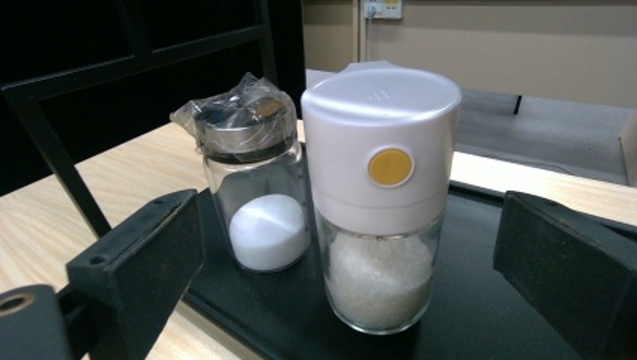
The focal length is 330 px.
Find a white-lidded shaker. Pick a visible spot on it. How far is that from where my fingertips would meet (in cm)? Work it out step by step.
Where the fingertips would meet: pixel (343, 199), depth ≈ 11.2 cm
White-lidded shaker: pixel (380, 198), depth ≈ 11.7 cm
Ahead = object depth − fingertip depth = 11.7 − 11.2 = 0.5 cm
Right of the fingertips ≈ 1.4 cm
Down from the fingertips ≈ 0.0 cm
Straight-line distance = √(ahead² + right² + down²) = √(0.5² + 1.4² + 0.0²) = 1.5 cm
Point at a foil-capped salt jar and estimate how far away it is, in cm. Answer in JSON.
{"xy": [259, 192], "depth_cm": 18.2}
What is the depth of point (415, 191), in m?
0.116
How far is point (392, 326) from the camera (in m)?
0.169
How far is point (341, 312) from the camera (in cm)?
17.7
